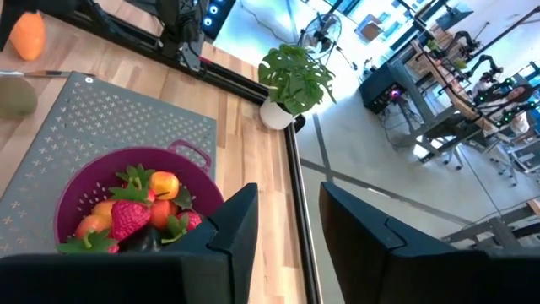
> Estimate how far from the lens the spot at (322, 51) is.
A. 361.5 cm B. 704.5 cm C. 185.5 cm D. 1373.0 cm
A
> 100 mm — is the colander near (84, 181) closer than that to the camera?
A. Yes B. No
B
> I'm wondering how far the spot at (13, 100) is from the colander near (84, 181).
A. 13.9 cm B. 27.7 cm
B
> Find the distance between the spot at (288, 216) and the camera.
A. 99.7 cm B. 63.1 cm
B
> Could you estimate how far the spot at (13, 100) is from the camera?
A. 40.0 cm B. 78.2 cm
A
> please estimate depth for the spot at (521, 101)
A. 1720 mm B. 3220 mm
B
